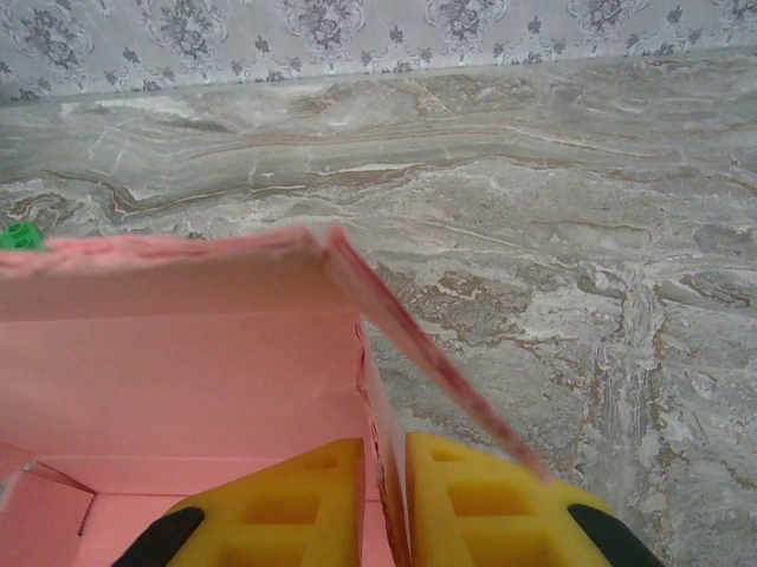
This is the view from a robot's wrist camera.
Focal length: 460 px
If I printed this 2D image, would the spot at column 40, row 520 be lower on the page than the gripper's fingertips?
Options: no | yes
yes
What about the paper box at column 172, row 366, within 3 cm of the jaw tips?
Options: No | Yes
No
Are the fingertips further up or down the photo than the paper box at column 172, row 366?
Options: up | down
down
